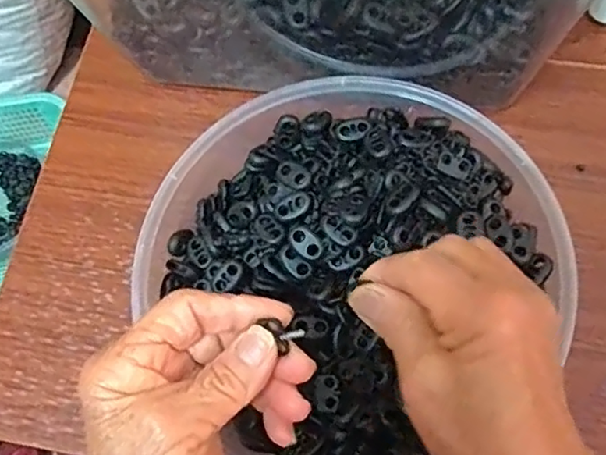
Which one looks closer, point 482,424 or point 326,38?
point 482,424

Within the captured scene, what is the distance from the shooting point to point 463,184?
328mm

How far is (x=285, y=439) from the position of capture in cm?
27.4

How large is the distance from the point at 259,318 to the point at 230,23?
0.562ft

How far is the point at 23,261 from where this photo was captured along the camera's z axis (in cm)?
38.7

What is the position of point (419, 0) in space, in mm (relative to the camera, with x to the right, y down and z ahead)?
(61, -119, 318)

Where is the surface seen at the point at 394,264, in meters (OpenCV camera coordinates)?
(0.039, 0.016, 0.261)

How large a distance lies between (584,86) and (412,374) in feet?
0.865

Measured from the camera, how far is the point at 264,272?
12.82 inches

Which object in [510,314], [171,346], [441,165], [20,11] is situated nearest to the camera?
[510,314]

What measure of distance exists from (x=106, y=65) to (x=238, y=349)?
258mm

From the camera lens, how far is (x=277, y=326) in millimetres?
260

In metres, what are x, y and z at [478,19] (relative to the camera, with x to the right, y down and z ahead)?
(0.099, -0.116, 0.340)

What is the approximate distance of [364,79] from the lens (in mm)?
361

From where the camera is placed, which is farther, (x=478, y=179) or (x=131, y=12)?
(x=131, y=12)

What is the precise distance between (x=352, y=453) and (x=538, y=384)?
12.3cm

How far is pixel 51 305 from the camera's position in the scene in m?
0.380

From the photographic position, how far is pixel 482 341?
21.5 cm

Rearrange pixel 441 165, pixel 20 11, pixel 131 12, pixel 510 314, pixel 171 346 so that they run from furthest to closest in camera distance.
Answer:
pixel 20 11 → pixel 131 12 → pixel 441 165 → pixel 171 346 → pixel 510 314

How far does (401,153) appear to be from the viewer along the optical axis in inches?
13.25

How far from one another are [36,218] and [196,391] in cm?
21.7

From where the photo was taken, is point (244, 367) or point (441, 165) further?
point (441, 165)

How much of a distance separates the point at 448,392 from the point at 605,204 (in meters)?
0.206
